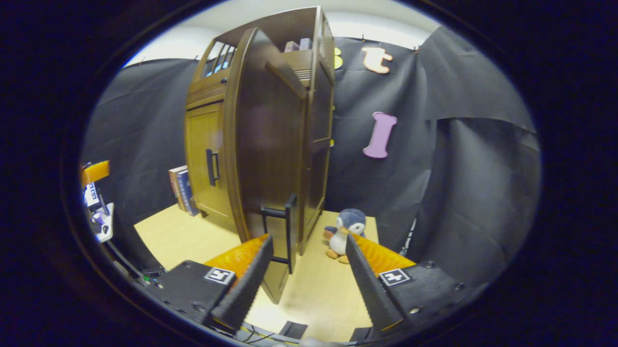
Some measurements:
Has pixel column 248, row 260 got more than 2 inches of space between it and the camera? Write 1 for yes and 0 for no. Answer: 1
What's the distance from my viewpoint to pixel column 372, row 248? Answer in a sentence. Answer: The camera depth at pixel column 372, row 248 is 4.1 inches.
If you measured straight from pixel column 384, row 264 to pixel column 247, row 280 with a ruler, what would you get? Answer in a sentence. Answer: Measured in 3D, the distance from pixel column 384, row 264 to pixel column 247, row 280 is 3.4 inches.
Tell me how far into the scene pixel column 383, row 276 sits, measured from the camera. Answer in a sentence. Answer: In this image, the depth of pixel column 383, row 276 is roughly 2.4 inches.
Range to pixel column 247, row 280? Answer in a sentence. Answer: Pixel column 247, row 280 is at a depth of 2.4 inches.
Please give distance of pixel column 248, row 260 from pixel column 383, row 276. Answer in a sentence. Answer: Pixel column 383, row 276 lies at a distance from pixel column 248, row 260 of about 3.3 inches.
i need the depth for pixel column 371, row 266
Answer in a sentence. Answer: The camera depth at pixel column 371, row 266 is 3.0 inches.
